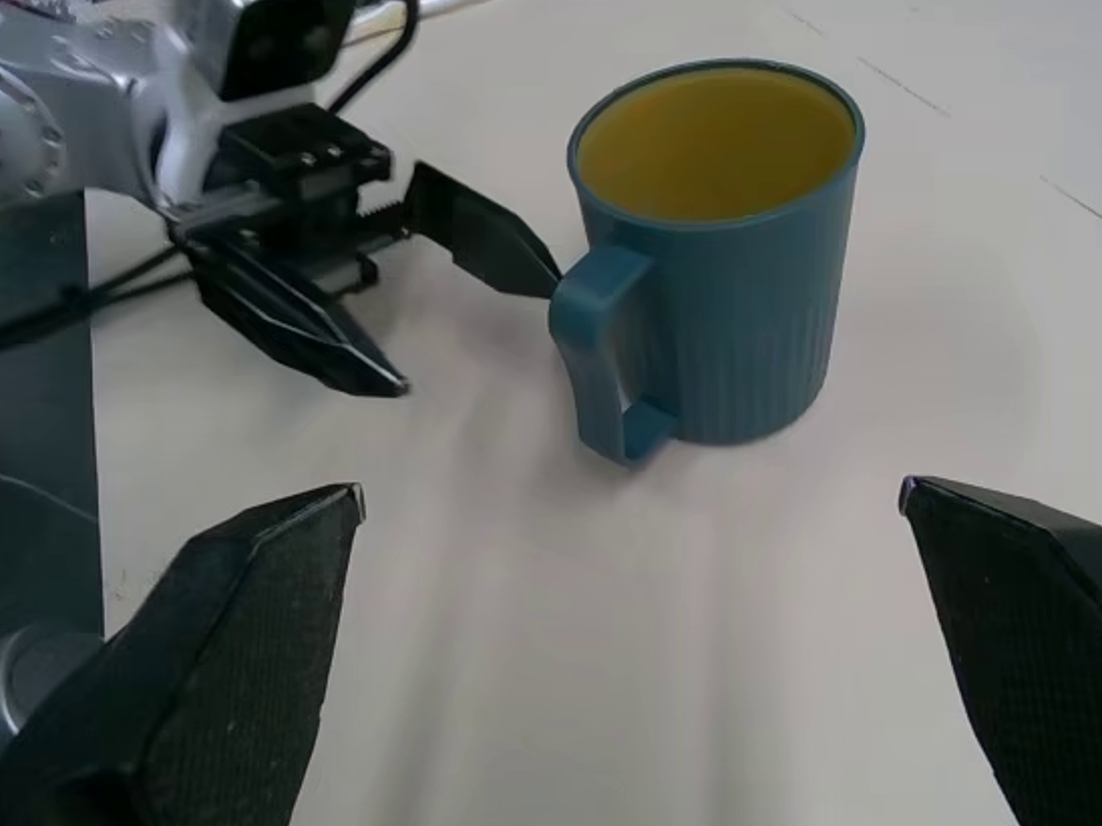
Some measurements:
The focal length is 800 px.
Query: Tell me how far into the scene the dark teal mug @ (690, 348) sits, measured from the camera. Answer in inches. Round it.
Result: 9 in
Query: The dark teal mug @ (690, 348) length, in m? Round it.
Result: 0.11 m
